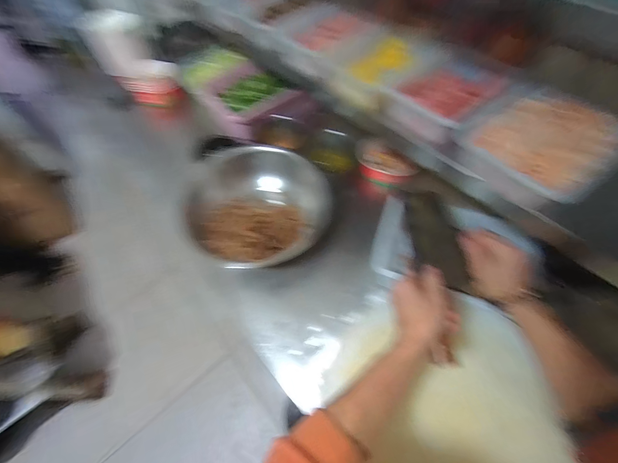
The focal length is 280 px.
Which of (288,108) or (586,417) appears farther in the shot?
(288,108)

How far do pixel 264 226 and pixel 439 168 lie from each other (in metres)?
0.447

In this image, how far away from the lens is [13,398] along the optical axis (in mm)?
1032

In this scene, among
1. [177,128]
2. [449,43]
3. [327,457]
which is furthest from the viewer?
[177,128]

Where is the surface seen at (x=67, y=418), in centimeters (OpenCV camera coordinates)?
(-127.1, 98.9, 146.8)

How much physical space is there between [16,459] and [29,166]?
1.696m

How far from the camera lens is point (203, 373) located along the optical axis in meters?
1.357

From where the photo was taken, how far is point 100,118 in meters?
2.124

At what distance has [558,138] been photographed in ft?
1.246

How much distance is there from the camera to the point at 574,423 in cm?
30.1

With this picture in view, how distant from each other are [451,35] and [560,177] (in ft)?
1.126

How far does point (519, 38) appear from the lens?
19.01 inches

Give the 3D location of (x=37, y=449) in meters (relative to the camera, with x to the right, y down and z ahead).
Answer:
(-1.362, 1.099, 1.399)

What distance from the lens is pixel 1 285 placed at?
173.8 centimetres

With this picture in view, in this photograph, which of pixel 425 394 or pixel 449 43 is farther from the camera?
pixel 449 43

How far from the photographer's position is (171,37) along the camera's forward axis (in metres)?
1.180

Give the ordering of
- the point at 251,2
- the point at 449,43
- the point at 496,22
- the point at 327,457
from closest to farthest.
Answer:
the point at 327,457
the point at 496,22
the point at 449,43
the point at 251,2

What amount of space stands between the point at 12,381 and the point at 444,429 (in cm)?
144.2

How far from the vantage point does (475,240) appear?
0.486 meters

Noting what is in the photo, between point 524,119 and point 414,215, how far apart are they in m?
0.198

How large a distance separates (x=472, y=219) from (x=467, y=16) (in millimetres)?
414

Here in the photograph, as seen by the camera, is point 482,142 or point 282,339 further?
point 282,339

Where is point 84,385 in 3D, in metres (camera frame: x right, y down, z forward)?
(-1.055, 0.728, 1.311)
